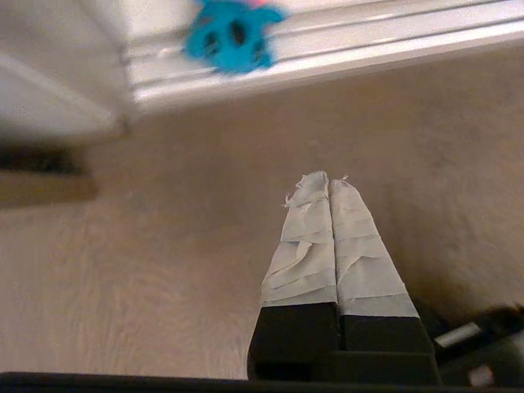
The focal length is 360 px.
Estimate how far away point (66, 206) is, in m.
0.559
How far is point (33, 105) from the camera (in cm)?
34.0
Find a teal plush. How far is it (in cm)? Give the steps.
Position in the image: (231, 35)
Edges: (192, 23), (267, 44)
Size in the image = √((267 - 192)² + (44 - 23)²) = 78 px
Actual size ≈ 10.7 cm
Depth = focal length · actual size / size in the image = 360 · 10.7 / 78 = 49.4 cm
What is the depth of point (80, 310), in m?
0.561
